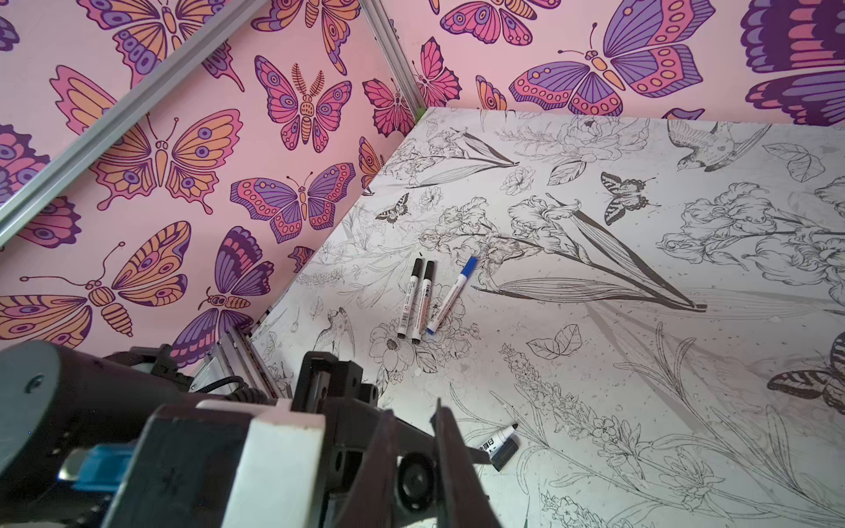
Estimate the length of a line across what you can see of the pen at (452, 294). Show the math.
Physical size: about 13.6 cm
Edges: (429, 333), (475, 257)
Size in pixels = sqrt((475 - 429)^2 + (333 - 257)^2) = 89 px
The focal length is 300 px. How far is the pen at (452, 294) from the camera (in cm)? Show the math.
Distance = focal length * physical size / size in pixels = 300 * 13.6 / 89 = 45.8 cm
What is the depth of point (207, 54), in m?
0.501
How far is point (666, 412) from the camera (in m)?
0.302
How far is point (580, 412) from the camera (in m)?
0.333
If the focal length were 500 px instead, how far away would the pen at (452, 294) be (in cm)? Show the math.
Distance = focal length * physical size / size in pixels = 500 * 13.6 / 89 = 76.4 cm
